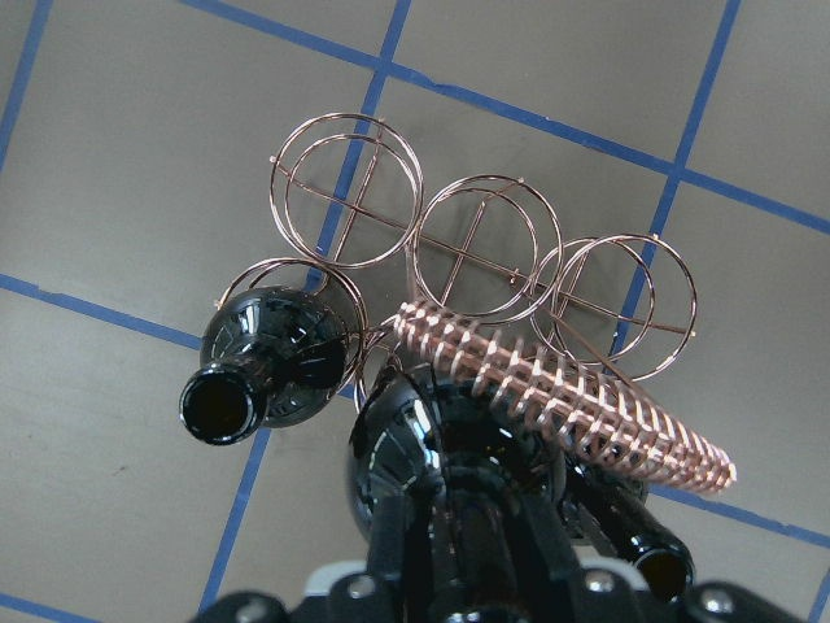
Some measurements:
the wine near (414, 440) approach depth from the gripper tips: 0.03 m
